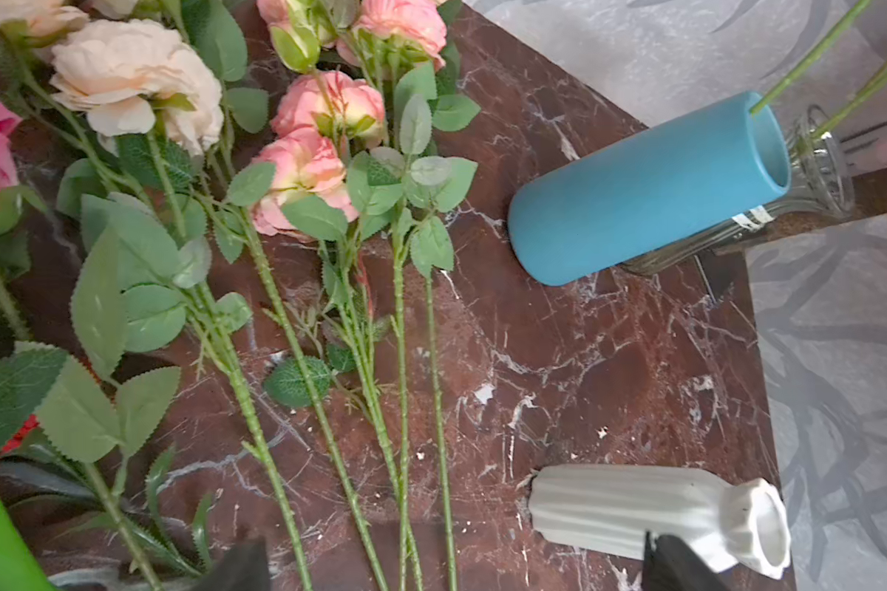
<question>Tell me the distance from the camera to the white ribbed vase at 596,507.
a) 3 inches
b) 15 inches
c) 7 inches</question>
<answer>b)</answer>
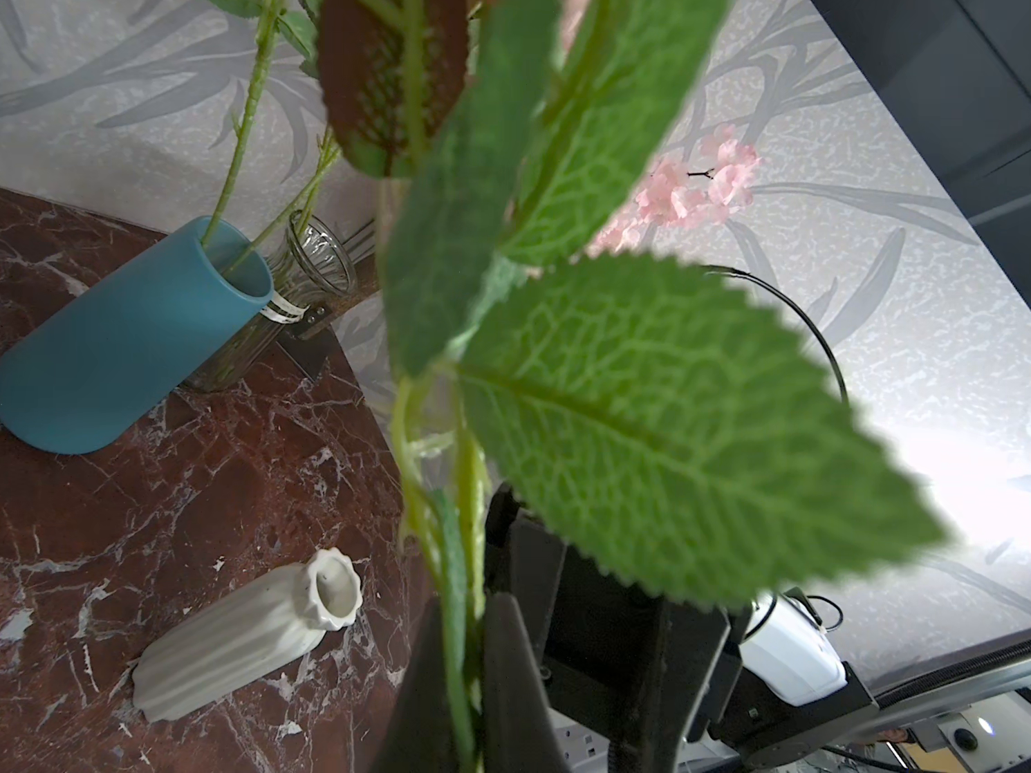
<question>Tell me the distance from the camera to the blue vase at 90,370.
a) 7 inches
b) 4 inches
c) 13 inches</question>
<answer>c)</answer>
